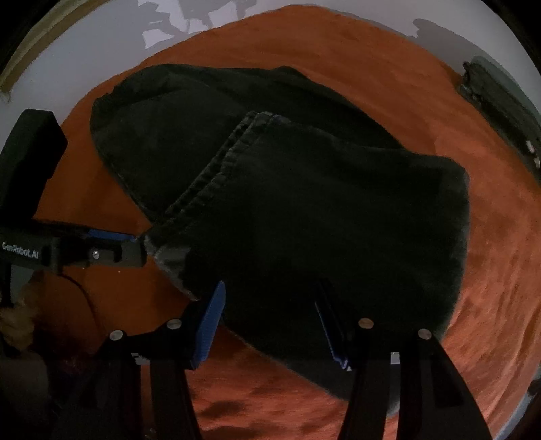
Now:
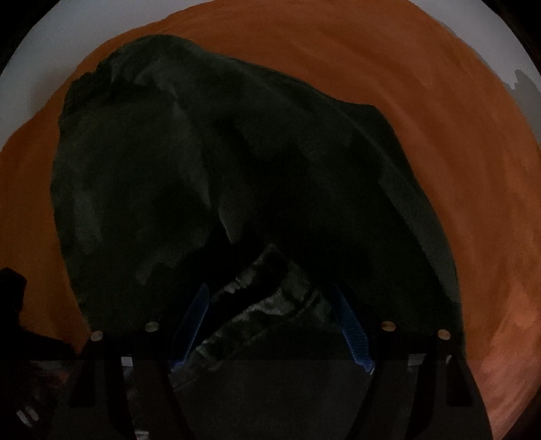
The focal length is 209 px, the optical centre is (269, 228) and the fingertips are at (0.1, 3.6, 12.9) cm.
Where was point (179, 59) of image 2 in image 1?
[182, 72]
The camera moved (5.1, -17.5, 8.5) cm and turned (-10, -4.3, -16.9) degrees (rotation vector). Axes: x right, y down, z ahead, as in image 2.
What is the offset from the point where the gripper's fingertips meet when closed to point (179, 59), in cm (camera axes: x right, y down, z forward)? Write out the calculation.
Match in image 1: (182, 72)
Lens distortion: too large to triangulate
Depth ≈ 13.8 cm
Right of the camera ≈ -8.7 cm
Down from the camera ≈ -16.4 cm
From the fingertips = (right, down, depth) - fingertips = (-8.7, -16.4, 13.8) - (0.1, 3.6, 12.9) = (-8.8, -20.0, 0.9) cm
Would closing now pinch that exact spot? no
